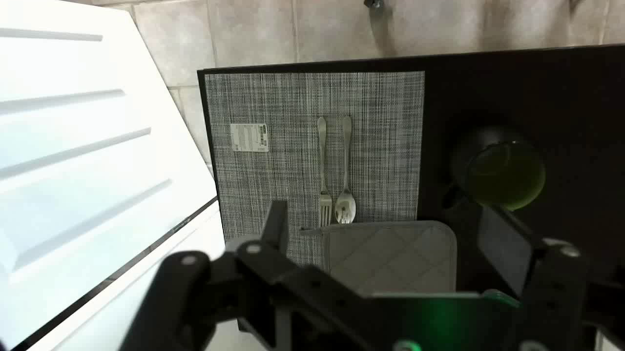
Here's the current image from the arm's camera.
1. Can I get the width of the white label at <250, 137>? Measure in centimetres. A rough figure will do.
6 cm
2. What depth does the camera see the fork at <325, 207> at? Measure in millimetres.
577 mm
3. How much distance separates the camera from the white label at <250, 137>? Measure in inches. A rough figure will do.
23 in
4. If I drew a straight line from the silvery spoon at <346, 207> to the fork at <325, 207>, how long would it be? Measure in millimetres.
36 mm
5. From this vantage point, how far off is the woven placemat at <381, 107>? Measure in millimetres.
511 mm
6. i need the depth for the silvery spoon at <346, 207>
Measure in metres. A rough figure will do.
0.56 m
